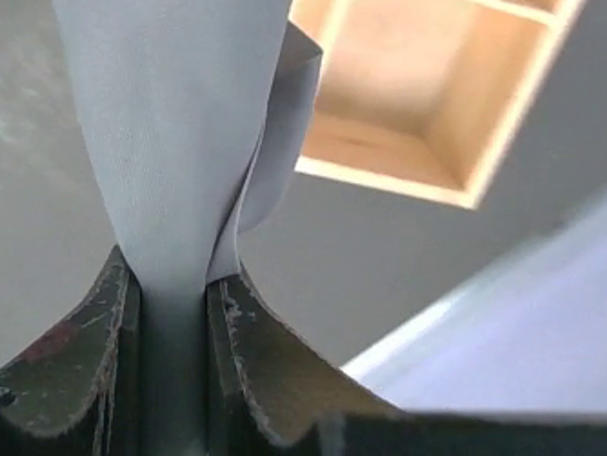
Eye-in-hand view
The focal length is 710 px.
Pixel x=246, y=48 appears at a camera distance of 115 mm.
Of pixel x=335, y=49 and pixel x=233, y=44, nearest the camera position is pixel x=233, y=44.
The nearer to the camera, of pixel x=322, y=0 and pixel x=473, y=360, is pixel x=322, y=0.
